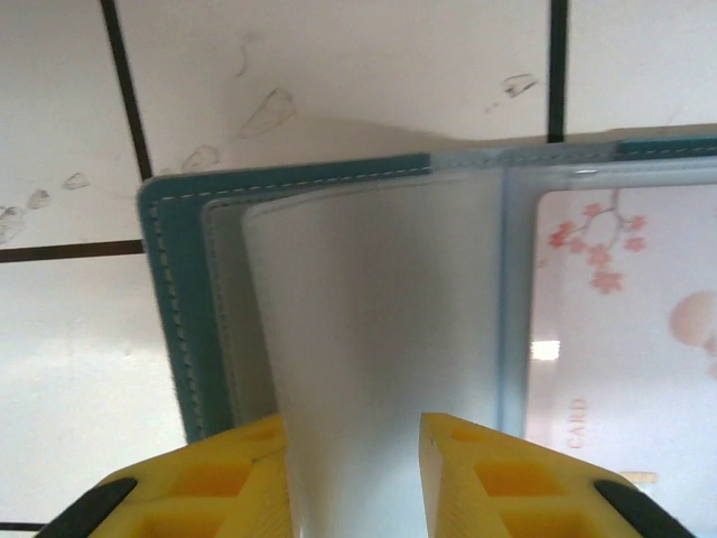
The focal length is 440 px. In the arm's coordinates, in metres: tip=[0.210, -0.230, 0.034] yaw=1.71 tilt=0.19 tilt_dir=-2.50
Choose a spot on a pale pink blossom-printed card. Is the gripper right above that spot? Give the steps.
Pale pink blossom-printed card: at (623, 381)
Going straight down, the gripper lands at: (364, 424)
Offset right in the image ~ 0.059 m
Offset up in the image ~ 0.006 m
Image right, in the arm's axes = (cos(yaw), sin(yaw)) = (cos(1.71), sin(1.71)) = (-0.139, 0.990)
Image up, in the arm's axes = (-sin(yaw), cos(yaw)) = (-0.990, -0.139)
Move = offset right * image right + offset up * image up = 0.059 * (-0.139, 0.990) + 0.006 * (-0.990, -0.139) = (-0.014, 0.058) m
Target = tip + move = (0.210, -0.230) + (-0.014, 0.058) = (0.196, -0.172) m
Distance to move = sqrt((-0.014)**2 + 0.058**2) = 0.060 m
Lined up (within 0.02 m)? 0.060 >= 0.02, so no
